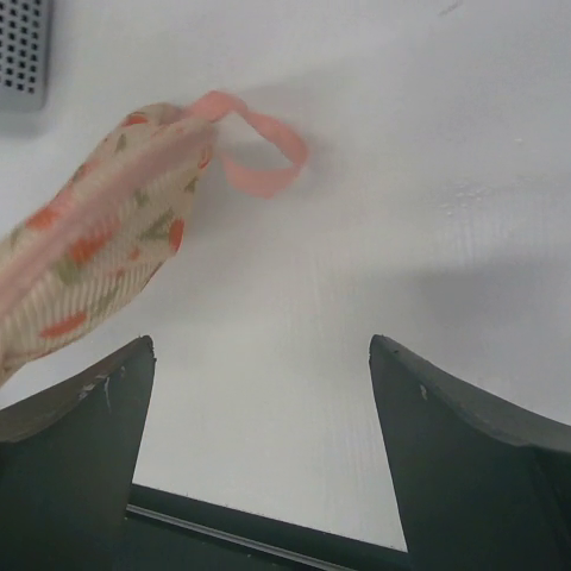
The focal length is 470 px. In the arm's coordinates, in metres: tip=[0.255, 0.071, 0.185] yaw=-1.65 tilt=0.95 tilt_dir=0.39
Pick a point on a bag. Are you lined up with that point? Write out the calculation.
Bag: at (62, 256)
Spot straight below the gripper: (409, 303)
Error right in the image ~ -0.091 m
Error up in the image ~ 0.029 m
Image right, in the arm's axes = (cos(yaw), sin(yaw)) = (cos(-1.65), sin(-1.65)) = (-0.079, -0.997)
Image up, in the arm's axes = (-sin(yaw), cos(yaw)) = (0.997, -0.079)
Move = error right * image right + error up * image up = -0.091 * (-0.079, -0.997) + 0.029 * (0.997, -0.079) = (0.036, 0.088) m
Target = tip + move = (0.255, 0.071) + (0.036, 0.088) = (0.291, 0.159) m
Distance to move = sqrt(0.036**2 + 0.088**2) = 0.095 m
Lined up (within 0.02 m)? 0.095 >= 0.02, so no
